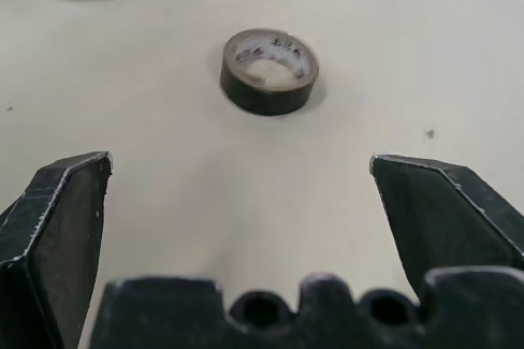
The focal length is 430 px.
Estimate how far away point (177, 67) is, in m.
0.236
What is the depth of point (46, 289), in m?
0.061
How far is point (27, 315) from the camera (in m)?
0.060
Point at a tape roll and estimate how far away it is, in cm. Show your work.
Position in the image: (270, 69)
Edge pixels: (222, 67), (316, 78)
Apparent size = √((316 − 222)² + (78 − 67)²) = 95 px
Real size ≈ 4.9 cm
Distance = focal length × real size / apparent size = 430 × 4.9 / 95 = 22.2 cm
